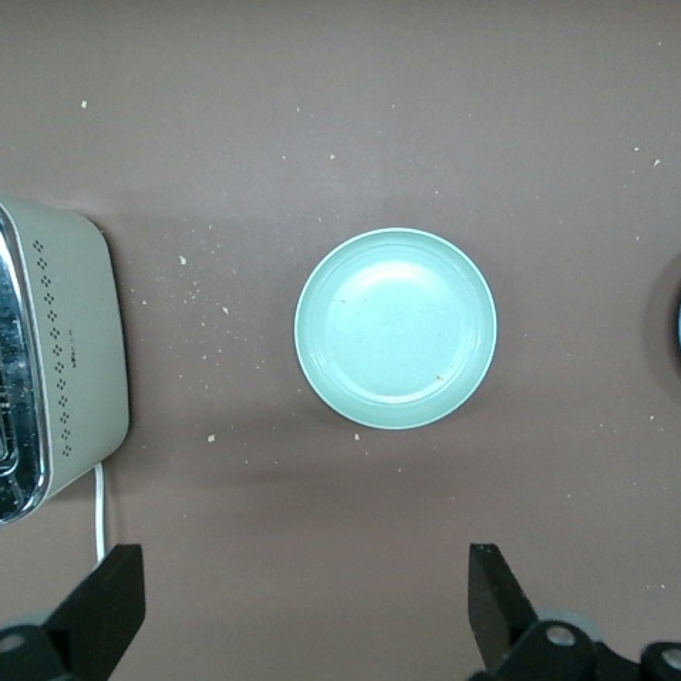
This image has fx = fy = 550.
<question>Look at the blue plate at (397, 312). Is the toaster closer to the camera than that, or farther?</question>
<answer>closer</answer>
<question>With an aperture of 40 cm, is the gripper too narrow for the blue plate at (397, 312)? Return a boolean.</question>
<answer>false</answer>
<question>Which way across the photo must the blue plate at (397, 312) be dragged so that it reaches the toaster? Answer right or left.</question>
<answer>left</answer>
